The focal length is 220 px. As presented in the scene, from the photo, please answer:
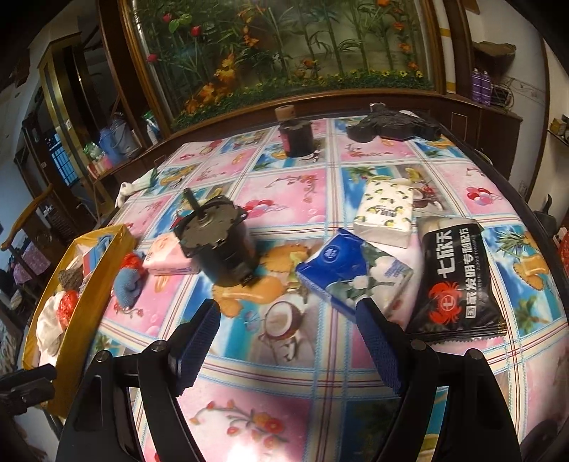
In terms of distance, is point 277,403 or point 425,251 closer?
point 277,403

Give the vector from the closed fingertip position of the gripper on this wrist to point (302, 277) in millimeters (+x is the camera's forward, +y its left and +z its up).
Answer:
(31, -9, 12)

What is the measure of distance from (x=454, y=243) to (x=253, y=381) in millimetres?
173

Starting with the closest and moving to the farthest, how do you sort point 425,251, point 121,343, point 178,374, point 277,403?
point 178,374, point 277,403, point 425,251, point 121,343

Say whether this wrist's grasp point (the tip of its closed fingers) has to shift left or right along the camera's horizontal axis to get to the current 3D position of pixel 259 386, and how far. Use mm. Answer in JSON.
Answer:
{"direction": "left", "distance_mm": 21}

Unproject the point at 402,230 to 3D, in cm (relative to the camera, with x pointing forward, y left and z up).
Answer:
(16.8, -9.7, 1.1)

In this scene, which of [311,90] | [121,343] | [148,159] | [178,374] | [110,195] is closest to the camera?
[178,374]

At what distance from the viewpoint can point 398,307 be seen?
146 millimetres

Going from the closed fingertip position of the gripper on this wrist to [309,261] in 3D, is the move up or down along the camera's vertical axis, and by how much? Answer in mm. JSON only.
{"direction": "up", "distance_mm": 23}

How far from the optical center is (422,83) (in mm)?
821

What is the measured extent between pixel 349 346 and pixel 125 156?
73.99 inches

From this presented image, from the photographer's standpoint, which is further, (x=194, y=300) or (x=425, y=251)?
(x=194, y=300)

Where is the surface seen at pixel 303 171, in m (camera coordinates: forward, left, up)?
(0.319, -0.023, 0.109)

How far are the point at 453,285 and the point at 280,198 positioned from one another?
0.732 ft

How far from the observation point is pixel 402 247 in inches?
7.17

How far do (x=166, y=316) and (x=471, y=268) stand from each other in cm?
25.9

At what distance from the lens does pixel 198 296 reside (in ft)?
0.645

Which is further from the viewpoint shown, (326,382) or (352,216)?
(352,216)

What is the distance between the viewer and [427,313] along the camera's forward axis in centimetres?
11.4

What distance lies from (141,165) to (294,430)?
1689 millimetres

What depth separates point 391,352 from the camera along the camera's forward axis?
69 mm

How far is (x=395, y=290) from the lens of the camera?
13.1 centimetres

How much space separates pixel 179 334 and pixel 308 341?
3.76 inches

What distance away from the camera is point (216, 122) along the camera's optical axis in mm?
1147

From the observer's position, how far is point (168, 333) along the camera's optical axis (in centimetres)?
17.1

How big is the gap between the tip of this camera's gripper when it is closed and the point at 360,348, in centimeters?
6.0

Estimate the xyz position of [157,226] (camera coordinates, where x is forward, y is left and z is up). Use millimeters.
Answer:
(317, 219, 28)
